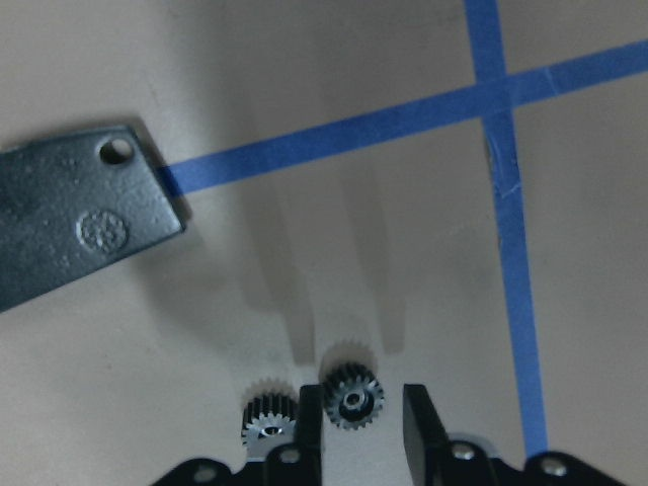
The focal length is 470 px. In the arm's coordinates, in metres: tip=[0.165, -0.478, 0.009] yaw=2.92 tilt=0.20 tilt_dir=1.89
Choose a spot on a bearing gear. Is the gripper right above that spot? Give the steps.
Bearing gear: pixel (354, 395)
Going straight down, the gripper lands at: (357, 393)
Offset right in the image ≈ -0.001 m
Offset up in the image ≈ -0.003 m
Image right, in the arm's axes = (cos(yaw), sin(yaw)) = (cos(2.92), sin(2.92)) = (-0.976, 0.220)
Image up, in the arm's axes = (-sin(yaw), cos(yaw)) = (-0.220, -0.976)
Move = offset right × image right + offset up × image up = -0.001 × (-0.976, 0.220) + (-0.003) × (-0.220, -0.976) = (0.002, 0.003) m
New position = tip + move = (0.165, -0.478) + (0.002, 0.003) = (0.167, -0.475) m
Distance to move = √(0.002² + 0.003²) = 0.004 m
Lined up (within 0.02 m)? 0.004 < 0.02, so yes
